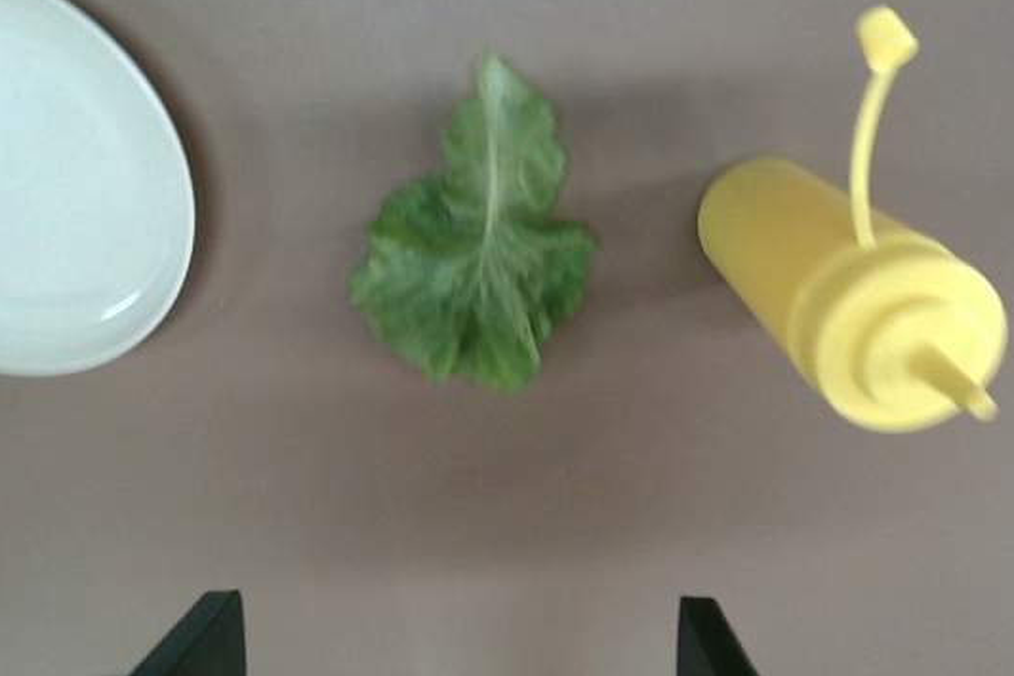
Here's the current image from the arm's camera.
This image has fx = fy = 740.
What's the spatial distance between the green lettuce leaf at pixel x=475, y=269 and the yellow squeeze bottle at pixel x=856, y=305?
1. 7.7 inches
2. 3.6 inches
1. 7.7 inches
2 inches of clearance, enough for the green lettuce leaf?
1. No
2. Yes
1. No
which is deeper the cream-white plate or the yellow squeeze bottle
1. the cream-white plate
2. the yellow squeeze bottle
1. the cream-white plate
